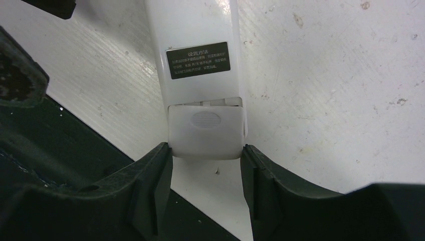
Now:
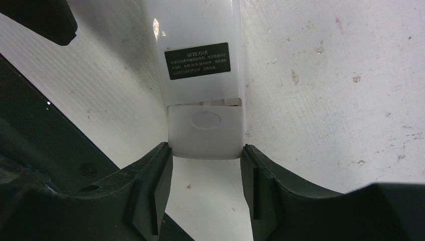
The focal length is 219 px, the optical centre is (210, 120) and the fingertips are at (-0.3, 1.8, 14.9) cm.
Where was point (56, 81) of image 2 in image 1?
[65, 83]
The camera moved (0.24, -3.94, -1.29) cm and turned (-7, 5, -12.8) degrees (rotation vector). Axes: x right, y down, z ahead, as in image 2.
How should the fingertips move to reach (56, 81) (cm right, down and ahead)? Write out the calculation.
Same point in image 1: (65, 83)
Lens distortion: small
Without the rotation = (65, 83) rotated by (7, -5, 12.8) degrees = (46, 14)
Disparity in y = 14 - 81 = -67 px
Pixels from centre = 14 - 120 = -106 px
Depth = (focal length * move down - pixels from centre * move ahead) / disparity = (219 * (-3.94) - (-106) * (-1.29)) / (-67) = (-862.86 - 136.74) / (-67) = -999.6 / (-67) = 14.9 cm
Right of the camera: about -10.7 cm
Down from the camera: about -2.7 cm
From the fingertips = (right, down, depth) - fingertips = (-10.7, -2.7, 14.9) - (-0.3, 1.8, 14.9) = (-10.4, -4.5, 0.0) cm
Between the fingers? no
